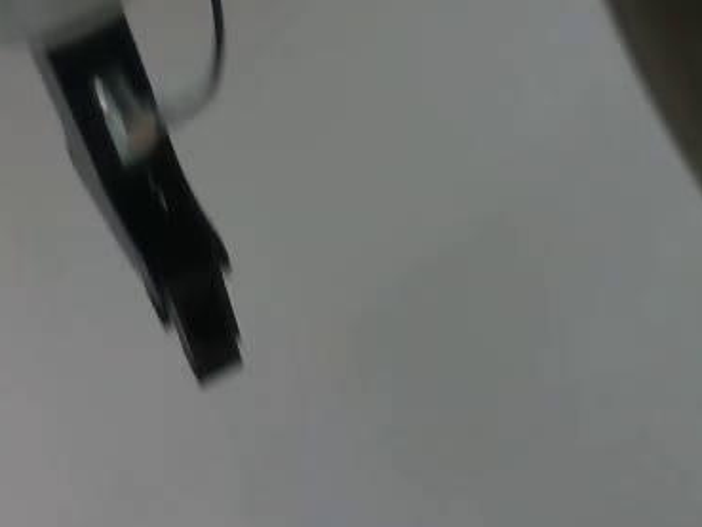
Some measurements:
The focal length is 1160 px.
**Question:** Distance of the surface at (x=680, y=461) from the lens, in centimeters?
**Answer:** 45.5

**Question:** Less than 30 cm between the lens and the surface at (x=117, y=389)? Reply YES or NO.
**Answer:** NO

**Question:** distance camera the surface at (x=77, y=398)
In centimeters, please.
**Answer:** 50.7

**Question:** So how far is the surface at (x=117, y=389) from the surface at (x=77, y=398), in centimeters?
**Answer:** 1.9

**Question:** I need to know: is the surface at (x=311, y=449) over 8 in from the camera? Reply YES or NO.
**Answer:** YES

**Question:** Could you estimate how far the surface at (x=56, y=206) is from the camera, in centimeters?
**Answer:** 54.1

